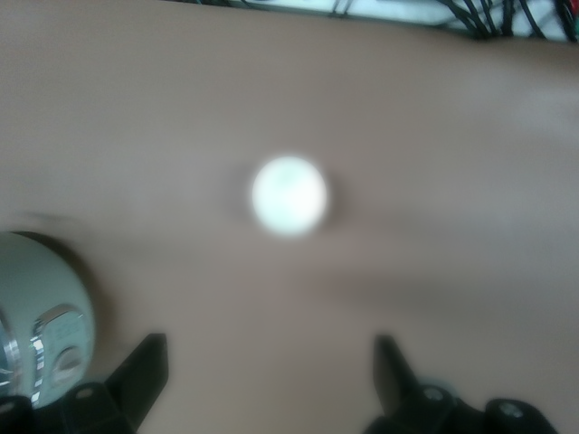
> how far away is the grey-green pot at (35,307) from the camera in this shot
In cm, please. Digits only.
36
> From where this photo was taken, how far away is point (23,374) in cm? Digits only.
33
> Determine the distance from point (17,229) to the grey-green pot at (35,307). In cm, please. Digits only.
16
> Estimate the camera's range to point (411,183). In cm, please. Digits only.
44
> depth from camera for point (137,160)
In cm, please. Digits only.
45
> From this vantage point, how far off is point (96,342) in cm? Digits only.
46
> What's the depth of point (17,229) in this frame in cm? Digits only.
46
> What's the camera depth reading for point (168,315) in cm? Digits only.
46
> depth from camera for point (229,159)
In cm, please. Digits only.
44
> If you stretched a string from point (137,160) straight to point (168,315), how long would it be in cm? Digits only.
20
